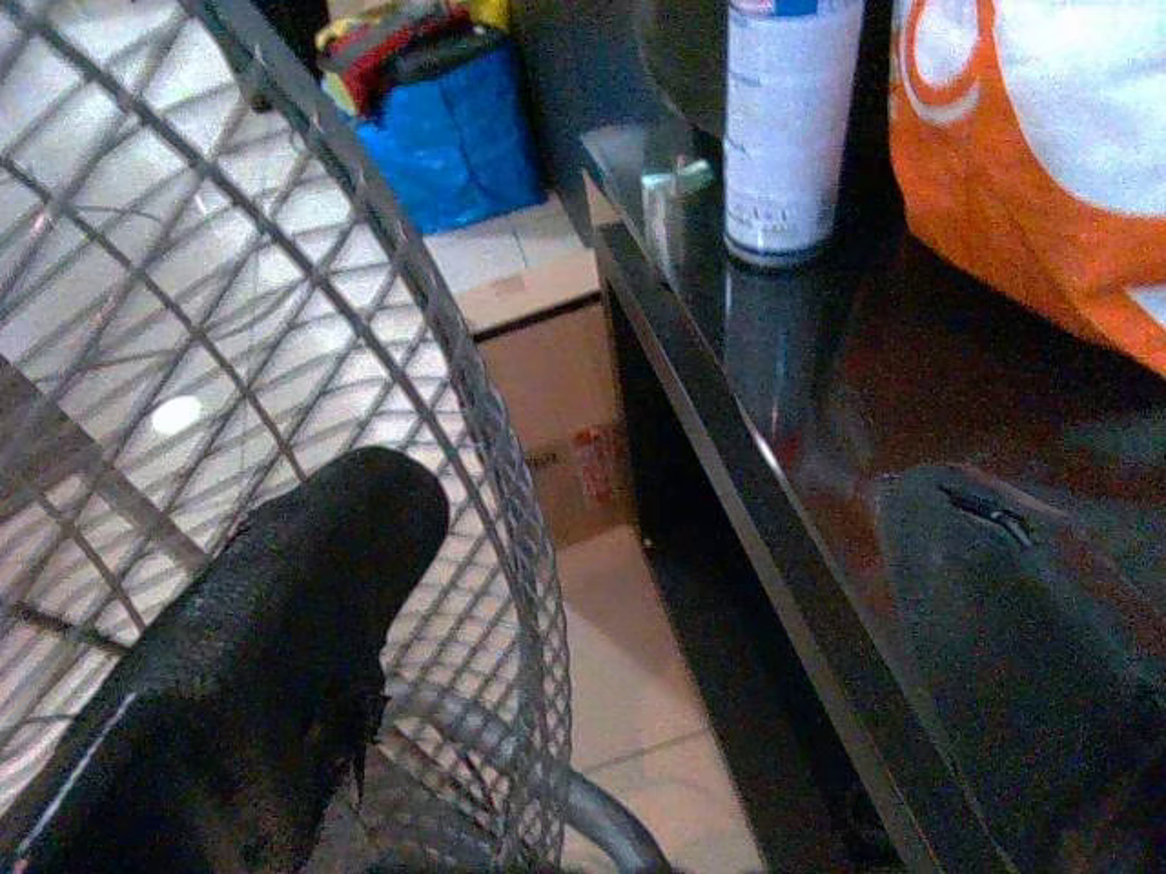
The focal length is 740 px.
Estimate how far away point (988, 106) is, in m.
0.307
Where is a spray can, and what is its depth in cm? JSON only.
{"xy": [791, 46], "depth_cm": 35.9}
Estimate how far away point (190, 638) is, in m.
0.062
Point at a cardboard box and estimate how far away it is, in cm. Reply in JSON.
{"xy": [536, 319], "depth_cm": 95.5}
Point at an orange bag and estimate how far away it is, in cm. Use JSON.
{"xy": [1026, 101], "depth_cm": 28.7}
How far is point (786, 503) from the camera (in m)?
0.412
